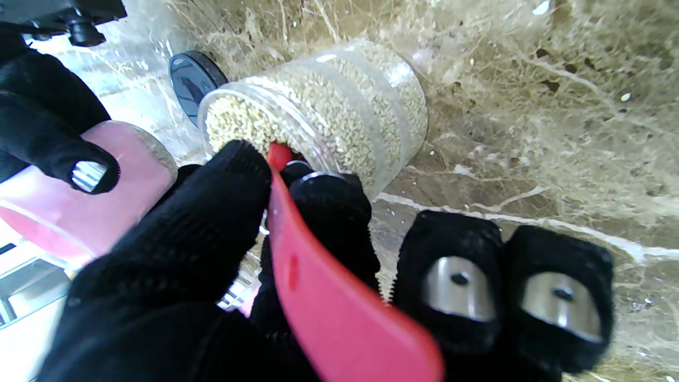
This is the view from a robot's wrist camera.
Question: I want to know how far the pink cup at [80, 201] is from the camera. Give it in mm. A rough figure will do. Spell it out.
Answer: One hundred fifty-nine millimetres

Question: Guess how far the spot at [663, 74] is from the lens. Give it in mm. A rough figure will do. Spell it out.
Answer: One hundred two millimetres

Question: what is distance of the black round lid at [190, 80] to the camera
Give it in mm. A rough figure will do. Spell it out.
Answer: Two hundred sixty-eight millimetres

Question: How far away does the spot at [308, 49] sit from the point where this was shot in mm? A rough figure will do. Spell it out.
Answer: One hundred eighty-seven millimetres

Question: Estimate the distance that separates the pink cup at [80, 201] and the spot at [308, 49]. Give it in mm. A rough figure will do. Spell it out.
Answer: One hundred sixty millimetres

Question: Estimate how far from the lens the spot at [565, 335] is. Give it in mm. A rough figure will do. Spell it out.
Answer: Fifty-five millimetres

